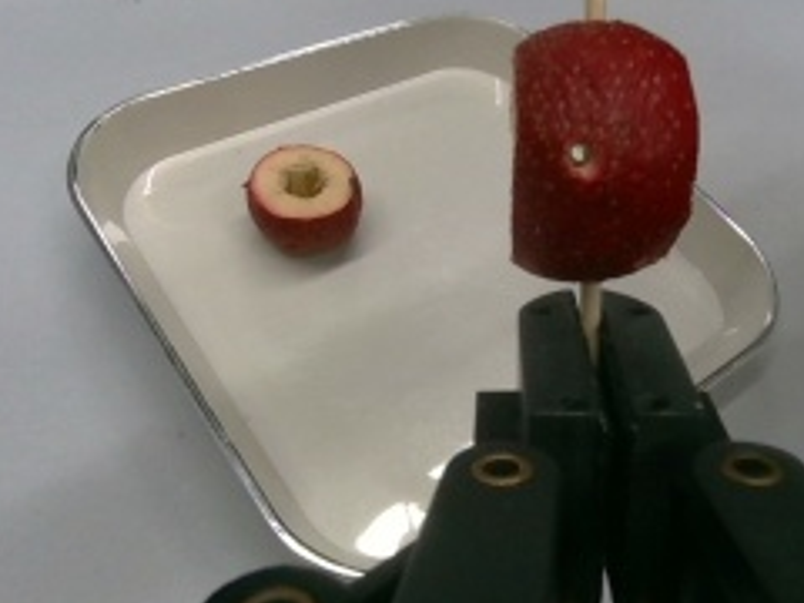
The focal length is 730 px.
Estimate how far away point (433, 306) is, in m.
0.196
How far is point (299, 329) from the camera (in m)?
0.183
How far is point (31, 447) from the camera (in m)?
0.156
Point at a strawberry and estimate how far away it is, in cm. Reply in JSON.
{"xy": [601, 149], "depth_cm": 8.0}
